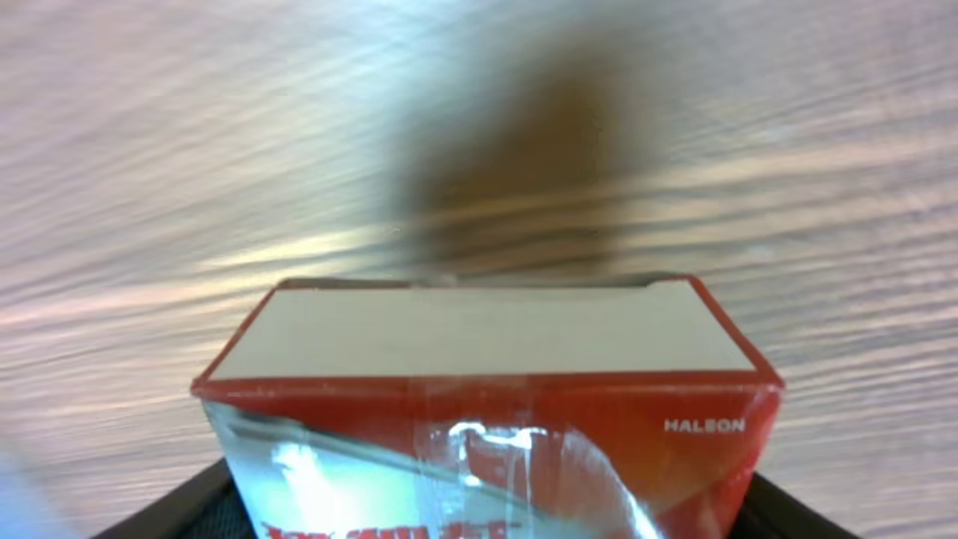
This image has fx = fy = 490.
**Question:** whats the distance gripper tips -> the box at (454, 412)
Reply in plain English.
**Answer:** The box at (454, 412) is located 0.043 m from the end effector's fingertips.

